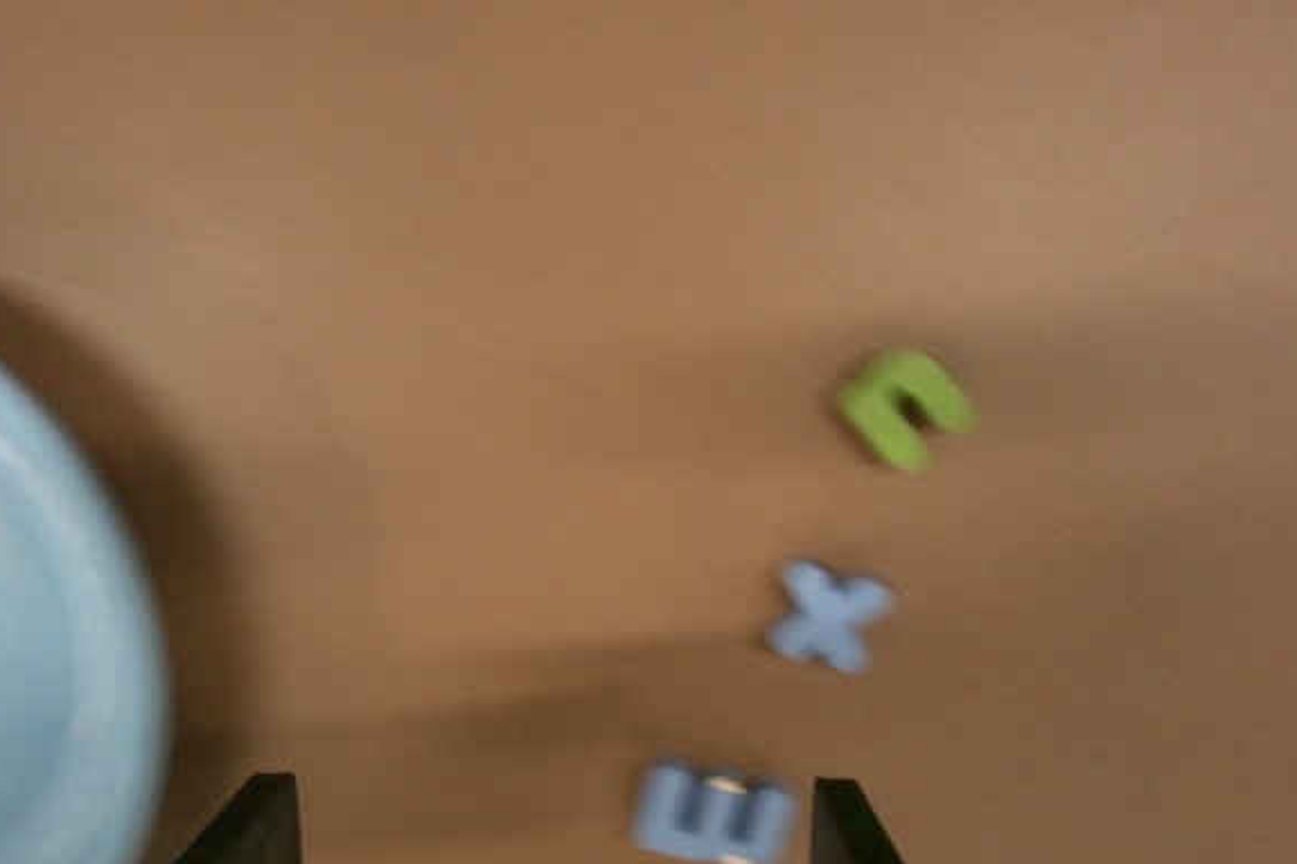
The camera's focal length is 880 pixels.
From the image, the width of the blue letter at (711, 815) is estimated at 2.4 centimetres.
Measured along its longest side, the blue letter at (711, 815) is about 4.3 centimetres.
